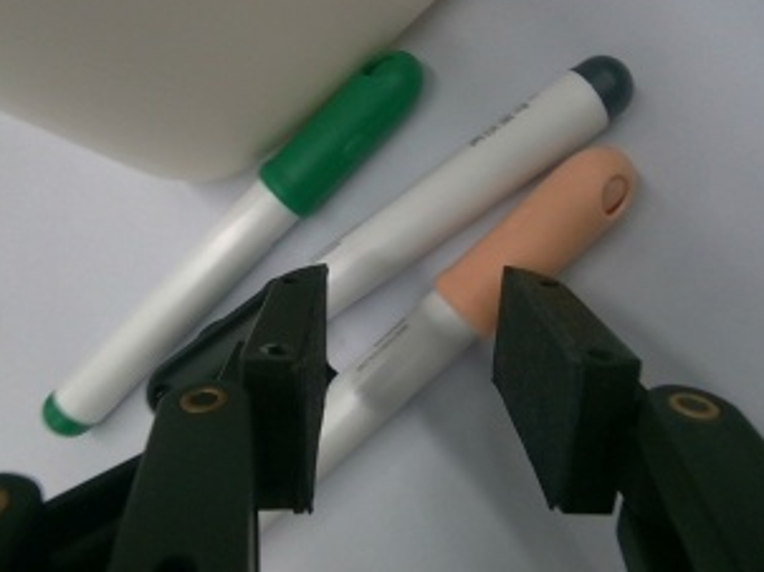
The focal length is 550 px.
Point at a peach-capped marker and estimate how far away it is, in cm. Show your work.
Position in the image: (578, 203)
Endpoints: (438, 280), (490, 336)
Size in the image = √((490 - 438)² + (336 - 280)²) = 76 px
True size ≈ 1.6 cm
Distance from the camera = focal length × true size / size in the image = 550 × 1.6 / 76 = 11.6 cm
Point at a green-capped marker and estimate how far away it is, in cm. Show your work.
Position in the image: (365, 110)
Endpoints: (49, 427), (414, 62)
Size in the image = √((414 - 49)² + (427 - 62)²) = 516 px
True size ≈ 13.4 cm
Distance from the camera = focal length × true size / size in the image = 550 × 13.4 / 516 = 14.3 cm
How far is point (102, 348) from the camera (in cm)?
14.5
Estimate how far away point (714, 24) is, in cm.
12.2
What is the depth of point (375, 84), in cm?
13.1
